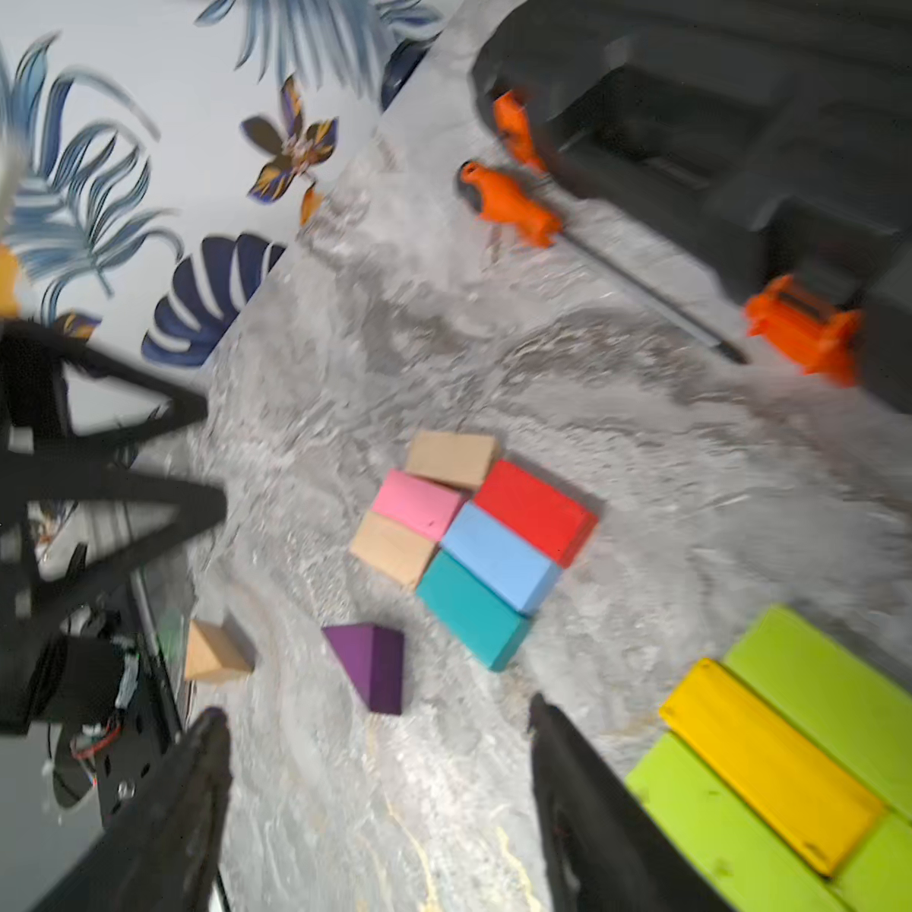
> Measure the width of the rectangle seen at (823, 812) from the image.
0.028 m.
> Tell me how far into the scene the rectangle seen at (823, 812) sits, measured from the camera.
0.163 m.
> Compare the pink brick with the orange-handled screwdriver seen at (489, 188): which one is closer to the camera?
The pink brick.
